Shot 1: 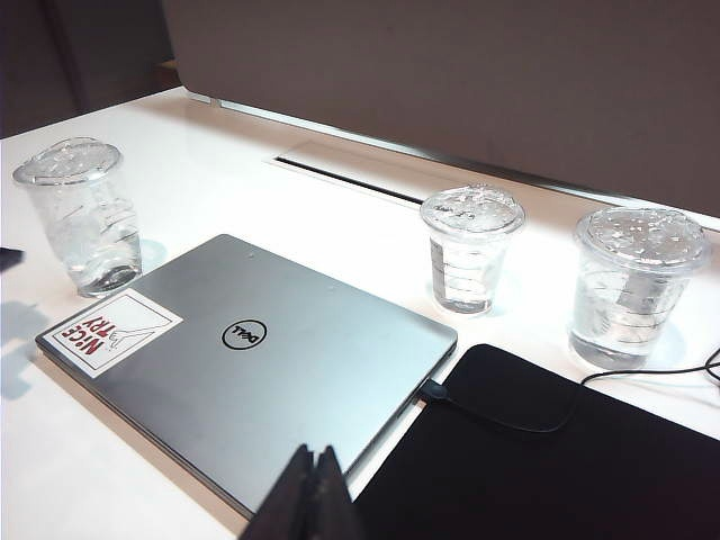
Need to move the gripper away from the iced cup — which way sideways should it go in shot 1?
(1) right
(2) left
(2)
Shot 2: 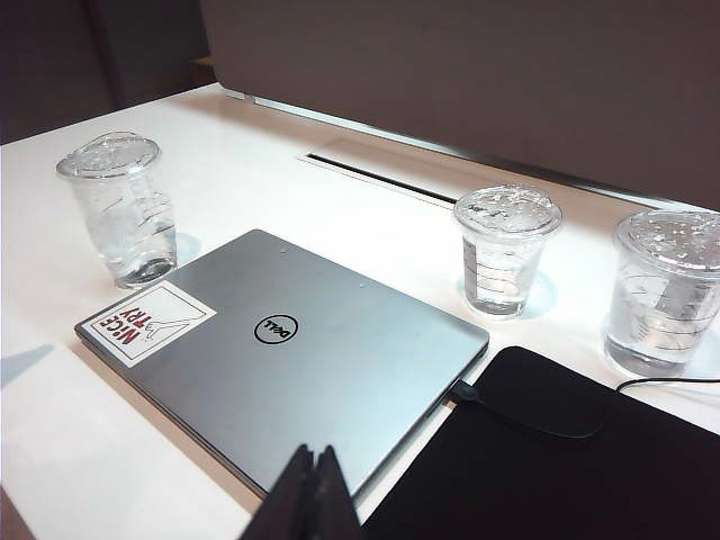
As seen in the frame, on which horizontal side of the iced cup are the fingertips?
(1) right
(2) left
(2)
